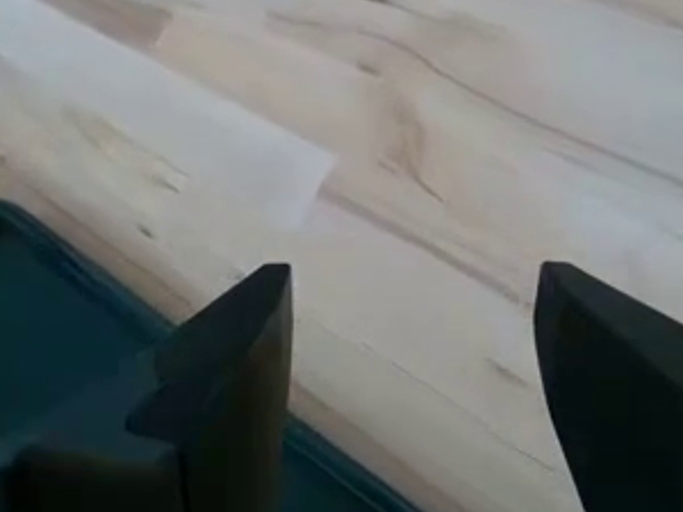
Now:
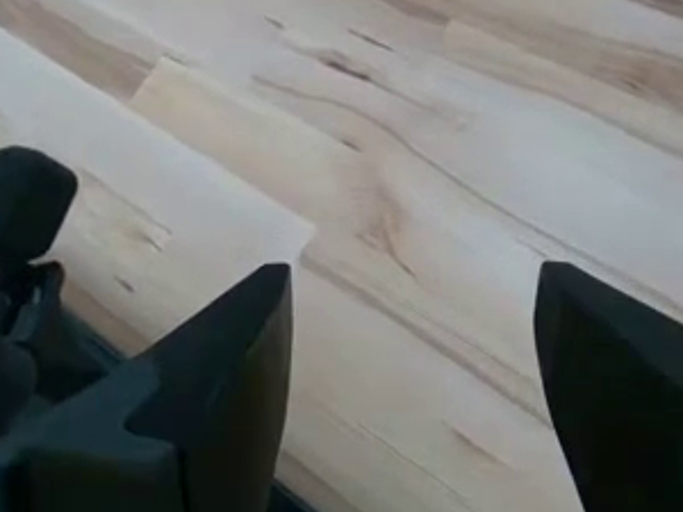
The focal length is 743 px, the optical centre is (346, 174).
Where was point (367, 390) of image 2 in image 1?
[392, 321]
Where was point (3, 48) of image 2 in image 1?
[30, 16]
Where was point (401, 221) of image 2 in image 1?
[424, 143]
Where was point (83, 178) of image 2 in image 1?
[103, 130]
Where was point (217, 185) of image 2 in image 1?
[235, 124]
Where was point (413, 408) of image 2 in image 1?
[441, 337]
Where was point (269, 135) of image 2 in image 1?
[286, 69]
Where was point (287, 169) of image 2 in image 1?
[305, 101]
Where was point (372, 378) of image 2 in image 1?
[397, 309]
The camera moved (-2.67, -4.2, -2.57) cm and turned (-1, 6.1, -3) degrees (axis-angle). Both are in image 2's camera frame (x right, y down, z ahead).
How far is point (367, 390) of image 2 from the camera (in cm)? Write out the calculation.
Match in image 1: (392, 321)
Lens distortion: small
Without the rotation = (392, 321) rotated by (1, -6.1, 3) degrees = (305, 308)
Shift in y = 308 - 390 = -82 px
Pixels from centre = 308 - 174 = 134 px
Depth = (focal length * move down - pixels from centre * move ahead) / shift = (743 * (-4.2) - 134 * (-2.57)) / (-82) = (-3120.6 - (-344.38)) / (-82) = -2776.22 / (-82) = 33.9 cm
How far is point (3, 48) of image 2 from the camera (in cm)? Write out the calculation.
Match in image 1: (30, 16)
Lens distortion: small
Without the rotation = (30, 16) rotated by (1, -6.1, 3) degrees = (-60, -26)
Shift in y = -26 - 48 = -74 px
Pixels from centre = -26 - 174 = -200 px
Depth = (focal length * move down - pixels from centre * move ahead) / shift = (743 * (-4.2) - (-200) * (-2.57)) / (-74) = (-3120.6 - 514) / (-74) = -3634.6 / (-74) = 49.1 cm
